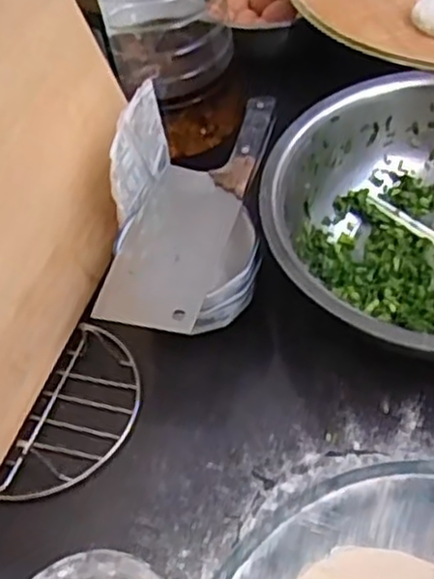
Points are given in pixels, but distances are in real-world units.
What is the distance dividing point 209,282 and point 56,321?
0.499 feet

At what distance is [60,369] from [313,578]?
301 mm

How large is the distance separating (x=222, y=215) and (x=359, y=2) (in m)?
0.340

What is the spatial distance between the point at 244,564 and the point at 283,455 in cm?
9.6

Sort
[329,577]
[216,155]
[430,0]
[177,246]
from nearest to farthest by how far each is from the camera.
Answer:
[329,577] < [177,246] < [430,0] < [216,155]

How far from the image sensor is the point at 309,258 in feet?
2.286

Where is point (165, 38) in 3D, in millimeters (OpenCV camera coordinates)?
(-49, -255, 757)

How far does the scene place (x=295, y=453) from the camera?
1.961 feet

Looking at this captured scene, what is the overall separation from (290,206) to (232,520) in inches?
11.75

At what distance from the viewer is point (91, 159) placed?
0.727 meters

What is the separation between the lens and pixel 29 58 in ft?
2.110

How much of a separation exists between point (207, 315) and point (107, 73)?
10.72 inches

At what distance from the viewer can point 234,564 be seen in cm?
54.2

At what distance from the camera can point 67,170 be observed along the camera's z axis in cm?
69.6

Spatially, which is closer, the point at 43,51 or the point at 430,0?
the point at 43,51

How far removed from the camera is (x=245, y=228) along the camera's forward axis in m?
0.662

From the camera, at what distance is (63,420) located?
0.655 m

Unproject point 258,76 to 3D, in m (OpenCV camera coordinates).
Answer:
(0.054, -0.266, 0.916)

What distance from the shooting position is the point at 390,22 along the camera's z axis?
790 mm

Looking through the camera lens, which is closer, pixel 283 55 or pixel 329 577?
pixel 329 577

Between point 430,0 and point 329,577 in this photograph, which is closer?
point 329,577

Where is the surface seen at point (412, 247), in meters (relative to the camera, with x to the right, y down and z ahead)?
(0.197, -0.042, 0.712)

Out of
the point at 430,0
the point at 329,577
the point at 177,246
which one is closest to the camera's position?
the point at 329,577
